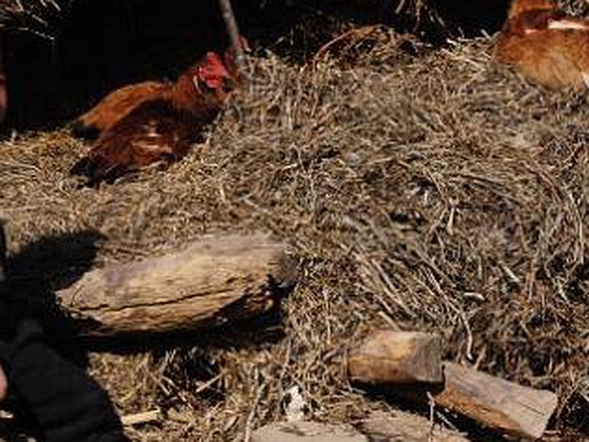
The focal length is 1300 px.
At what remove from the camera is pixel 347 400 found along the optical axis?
433cm

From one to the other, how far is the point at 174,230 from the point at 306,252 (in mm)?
508

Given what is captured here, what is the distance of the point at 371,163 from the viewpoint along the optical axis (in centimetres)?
471

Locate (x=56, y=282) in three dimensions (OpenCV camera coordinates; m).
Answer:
(-0.78, 0.20, 4.24)

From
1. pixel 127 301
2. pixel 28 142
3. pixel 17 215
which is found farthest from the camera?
pixel 28 142

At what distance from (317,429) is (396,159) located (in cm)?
112

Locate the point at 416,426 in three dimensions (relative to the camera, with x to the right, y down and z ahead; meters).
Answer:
(0.39, 0.66, 4.26)

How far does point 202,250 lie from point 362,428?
0.77m

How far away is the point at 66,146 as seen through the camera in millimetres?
5678

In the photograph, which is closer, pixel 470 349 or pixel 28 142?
pixel 470 349

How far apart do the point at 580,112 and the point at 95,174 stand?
6.43ft

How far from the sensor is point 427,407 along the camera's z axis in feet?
14.3

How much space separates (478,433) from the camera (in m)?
4.43

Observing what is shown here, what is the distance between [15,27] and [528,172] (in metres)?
2.35

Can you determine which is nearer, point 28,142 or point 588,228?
point 588,228

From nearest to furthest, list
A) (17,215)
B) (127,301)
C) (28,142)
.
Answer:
(127,301) → (17,215) → (28,142)

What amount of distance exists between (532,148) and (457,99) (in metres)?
0.52

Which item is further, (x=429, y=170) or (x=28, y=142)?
(x=28, y=142)

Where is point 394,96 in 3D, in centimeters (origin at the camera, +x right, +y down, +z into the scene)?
(40, -51, 530)

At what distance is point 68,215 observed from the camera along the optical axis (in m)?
4.81

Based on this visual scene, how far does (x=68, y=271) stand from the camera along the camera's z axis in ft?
14.3

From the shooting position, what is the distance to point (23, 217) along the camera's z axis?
4.82 metres

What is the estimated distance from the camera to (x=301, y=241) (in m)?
4.47
